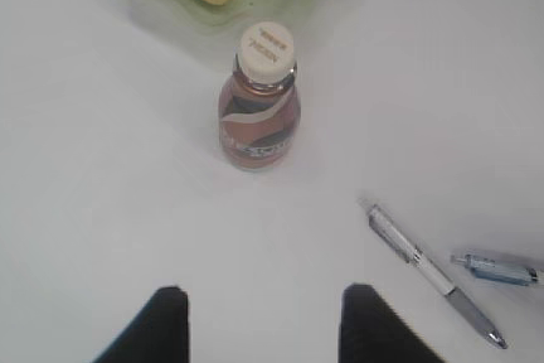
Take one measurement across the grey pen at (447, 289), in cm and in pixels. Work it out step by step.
Physical size ~ 14.7 cm
Endpoints: (360, 203), (506, 348)
Size in the image = sqrt((506 - 360)**2 + (348 - 203)**2) = 206 px
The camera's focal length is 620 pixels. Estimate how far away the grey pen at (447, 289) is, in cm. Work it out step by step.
Depth = focal length * physical size / size in the image = 620 * 14.7 / 206 = 44.2 cm
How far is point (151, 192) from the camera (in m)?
0.479
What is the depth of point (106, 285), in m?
0.459
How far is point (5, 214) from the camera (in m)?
0.470
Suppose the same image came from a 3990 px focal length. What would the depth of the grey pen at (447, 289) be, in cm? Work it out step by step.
Depth = focal length * physical size / size in the image = 3990 * 14.7 / 206 = 284.7 cm
